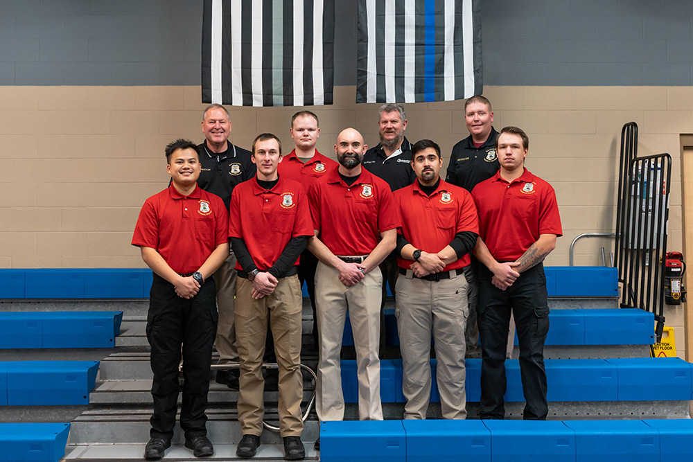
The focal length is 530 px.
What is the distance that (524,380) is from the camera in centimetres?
305

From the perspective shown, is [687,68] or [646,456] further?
[687,68]

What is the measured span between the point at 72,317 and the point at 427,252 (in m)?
2.60

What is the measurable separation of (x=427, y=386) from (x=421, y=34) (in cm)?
251

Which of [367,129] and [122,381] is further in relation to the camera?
[367,129]

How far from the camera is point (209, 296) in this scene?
9.73ft

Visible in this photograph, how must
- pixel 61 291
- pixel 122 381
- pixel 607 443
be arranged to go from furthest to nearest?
pixel 61 291
pixel 122 381
pixel 607 443

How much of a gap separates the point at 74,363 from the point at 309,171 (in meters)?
2.00

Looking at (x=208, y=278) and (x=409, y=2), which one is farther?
(x=409, y=2)

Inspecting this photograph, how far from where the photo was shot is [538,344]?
3.02 meters

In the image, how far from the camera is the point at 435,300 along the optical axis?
3057 millimetres

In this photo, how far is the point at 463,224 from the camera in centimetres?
309

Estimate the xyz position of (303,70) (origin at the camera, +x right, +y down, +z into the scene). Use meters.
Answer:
(-0.32, -1.20, 3.96)

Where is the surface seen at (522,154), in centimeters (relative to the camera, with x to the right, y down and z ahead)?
(104, -45, 312)

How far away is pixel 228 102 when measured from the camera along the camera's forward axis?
3.93 meters

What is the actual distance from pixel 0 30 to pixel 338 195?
12.6 ft

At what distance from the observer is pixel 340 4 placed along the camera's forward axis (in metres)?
4.86

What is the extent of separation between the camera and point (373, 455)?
272 cm

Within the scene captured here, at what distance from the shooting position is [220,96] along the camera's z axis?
3.91 meters

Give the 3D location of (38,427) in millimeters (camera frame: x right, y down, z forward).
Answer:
(-1734, 1108, 2982)

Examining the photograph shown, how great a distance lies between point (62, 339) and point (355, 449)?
2.38 meters

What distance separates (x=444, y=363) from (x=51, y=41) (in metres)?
4.44

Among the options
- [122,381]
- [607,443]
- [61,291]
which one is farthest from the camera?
[61,291]
